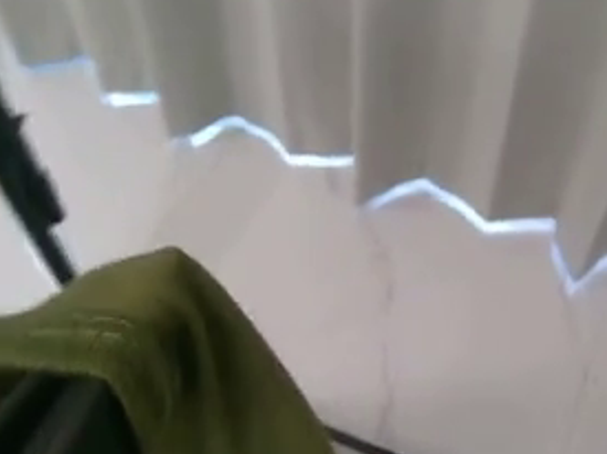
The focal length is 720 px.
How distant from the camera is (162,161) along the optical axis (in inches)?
57.41

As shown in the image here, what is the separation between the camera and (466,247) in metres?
1.281

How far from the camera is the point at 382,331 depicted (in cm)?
119.3

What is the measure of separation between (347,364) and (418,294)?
183 mm

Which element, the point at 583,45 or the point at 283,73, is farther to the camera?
the point at 283,73

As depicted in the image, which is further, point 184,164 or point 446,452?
point 184,164

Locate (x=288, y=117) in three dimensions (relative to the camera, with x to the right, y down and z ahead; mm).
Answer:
(-24, -202, 1373)

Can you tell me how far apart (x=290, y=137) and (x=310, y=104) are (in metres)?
0.096

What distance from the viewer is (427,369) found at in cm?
114.2

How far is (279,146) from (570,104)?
595 mm

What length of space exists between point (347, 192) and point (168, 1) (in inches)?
17.90

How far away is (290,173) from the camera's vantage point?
1.420 metres

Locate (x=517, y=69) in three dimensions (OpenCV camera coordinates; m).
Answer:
(0.317, -0.233, 1.045)

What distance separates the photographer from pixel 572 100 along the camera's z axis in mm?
1055

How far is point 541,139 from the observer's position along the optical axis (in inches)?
44.69

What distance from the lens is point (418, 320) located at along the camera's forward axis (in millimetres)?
1200

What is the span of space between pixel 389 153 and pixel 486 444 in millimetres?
544

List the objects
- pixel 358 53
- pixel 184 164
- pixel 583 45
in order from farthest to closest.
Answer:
pixel 184 164, pixel 358 53, pixel 583 45

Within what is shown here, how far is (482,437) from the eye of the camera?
1061mm

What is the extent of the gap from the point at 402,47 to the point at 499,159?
0.801 ft

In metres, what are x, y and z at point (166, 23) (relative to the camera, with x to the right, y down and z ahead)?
(-0.234, -0.355, 1.332)

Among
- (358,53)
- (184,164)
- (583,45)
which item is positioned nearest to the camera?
(583,45)
